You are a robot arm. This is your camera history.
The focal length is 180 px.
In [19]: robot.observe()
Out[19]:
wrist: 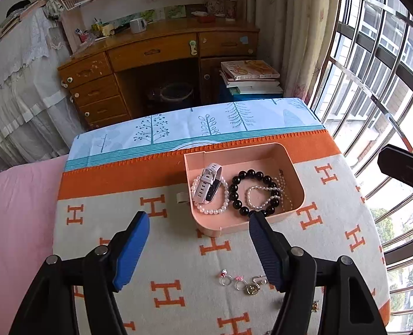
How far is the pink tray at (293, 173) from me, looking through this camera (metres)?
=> about 0.282 metres
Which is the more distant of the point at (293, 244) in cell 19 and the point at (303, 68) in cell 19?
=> the point at (303, 68) in cell 19
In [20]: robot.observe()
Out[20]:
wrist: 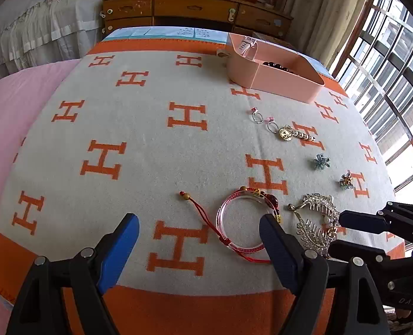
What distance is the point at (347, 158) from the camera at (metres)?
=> about 0.227 metres
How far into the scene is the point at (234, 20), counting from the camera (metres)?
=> about 0.810 metres
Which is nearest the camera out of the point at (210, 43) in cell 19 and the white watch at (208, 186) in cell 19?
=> the white watch at (208, 186) in cell 19
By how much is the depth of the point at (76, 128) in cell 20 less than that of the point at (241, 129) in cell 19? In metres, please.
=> 0.212 metres
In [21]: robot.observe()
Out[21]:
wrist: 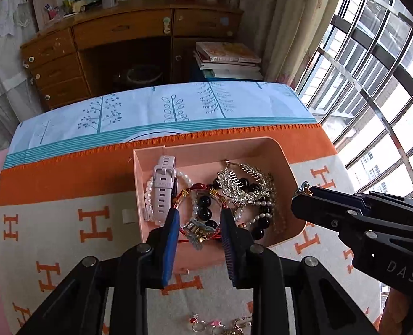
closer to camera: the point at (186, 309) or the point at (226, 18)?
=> the point at (186, 309)
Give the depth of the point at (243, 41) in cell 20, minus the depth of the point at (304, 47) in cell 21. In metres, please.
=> -0.179 metres
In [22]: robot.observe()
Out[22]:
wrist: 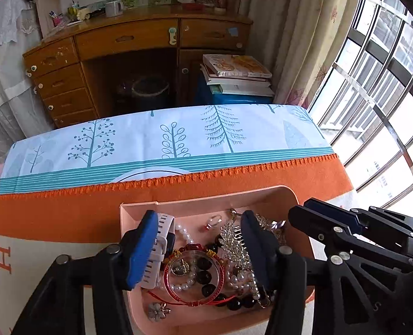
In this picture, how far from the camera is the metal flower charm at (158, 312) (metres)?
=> about 0.130 metres
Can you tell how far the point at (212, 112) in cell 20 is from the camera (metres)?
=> about 0.221 metres
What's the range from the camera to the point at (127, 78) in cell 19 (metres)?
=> about 0.995 metres
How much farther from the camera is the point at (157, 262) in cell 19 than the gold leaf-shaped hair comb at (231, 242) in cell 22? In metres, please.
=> 0.077 metres
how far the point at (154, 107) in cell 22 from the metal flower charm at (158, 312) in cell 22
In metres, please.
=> about 1.071 metres
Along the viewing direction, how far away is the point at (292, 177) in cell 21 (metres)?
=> about 0.200 metres
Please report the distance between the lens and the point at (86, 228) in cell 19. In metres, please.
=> about 0.272 metres
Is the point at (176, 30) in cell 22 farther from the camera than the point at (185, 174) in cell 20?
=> yes
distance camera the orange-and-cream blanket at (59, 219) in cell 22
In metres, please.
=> about 0.171 metres
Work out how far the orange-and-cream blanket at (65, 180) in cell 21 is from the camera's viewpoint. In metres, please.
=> about 0.201 metres
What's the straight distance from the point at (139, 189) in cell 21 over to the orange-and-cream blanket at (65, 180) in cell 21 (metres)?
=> about 0.133 metres
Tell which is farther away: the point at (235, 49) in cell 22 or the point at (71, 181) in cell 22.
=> the point at (235, 49) in cell 22
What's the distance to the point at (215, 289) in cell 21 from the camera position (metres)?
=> about 0.168 metres
